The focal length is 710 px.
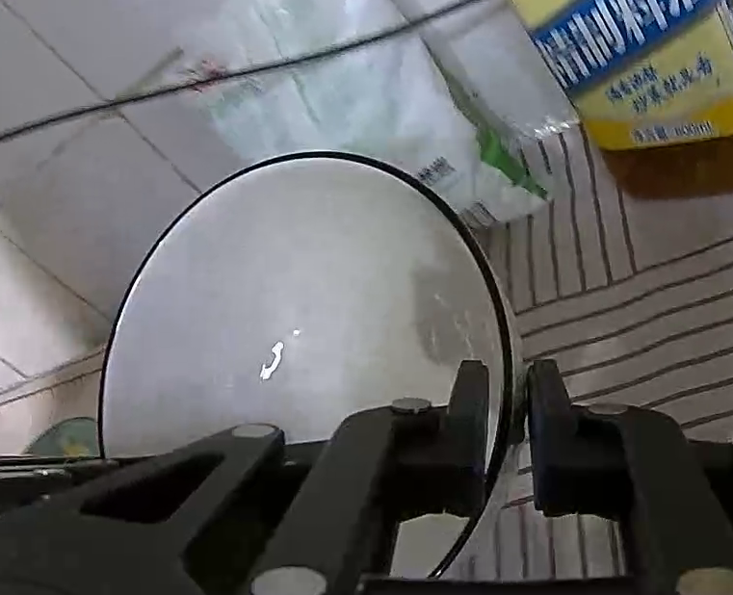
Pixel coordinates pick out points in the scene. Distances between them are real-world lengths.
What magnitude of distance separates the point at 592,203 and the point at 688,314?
0.072m

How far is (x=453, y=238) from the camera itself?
147 millimetres

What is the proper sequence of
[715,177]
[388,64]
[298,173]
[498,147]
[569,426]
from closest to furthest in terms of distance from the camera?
[569,426], [298,173], [715,177], [388,64], [498,147]

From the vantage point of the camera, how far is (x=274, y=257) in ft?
0.556

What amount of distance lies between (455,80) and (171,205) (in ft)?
0.572

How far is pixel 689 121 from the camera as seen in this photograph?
21.1 centimetres

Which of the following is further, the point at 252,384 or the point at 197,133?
the point at 197,133

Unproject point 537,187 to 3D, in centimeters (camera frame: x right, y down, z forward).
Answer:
(7.2, -4.6, 29.6)

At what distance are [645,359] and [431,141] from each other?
0.369 ft

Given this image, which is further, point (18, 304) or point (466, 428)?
point (18, 304)

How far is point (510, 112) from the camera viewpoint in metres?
0.306

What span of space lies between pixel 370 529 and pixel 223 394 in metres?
0.109

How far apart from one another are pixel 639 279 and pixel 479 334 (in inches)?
4.78

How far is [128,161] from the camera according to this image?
361 millimetres

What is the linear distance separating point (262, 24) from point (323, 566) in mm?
232

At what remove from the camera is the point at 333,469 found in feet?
0.272

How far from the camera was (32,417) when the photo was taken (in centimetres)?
50.1

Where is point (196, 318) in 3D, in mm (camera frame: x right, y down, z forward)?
(-42, 6, 175)

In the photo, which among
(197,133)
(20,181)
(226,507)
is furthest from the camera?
(20,181)

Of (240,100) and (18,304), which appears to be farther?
(18,304)

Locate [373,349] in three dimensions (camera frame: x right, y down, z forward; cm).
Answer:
(0.1, 1.2, 16.4)

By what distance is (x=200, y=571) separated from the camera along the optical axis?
6.8 cm

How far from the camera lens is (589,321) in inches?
9.74
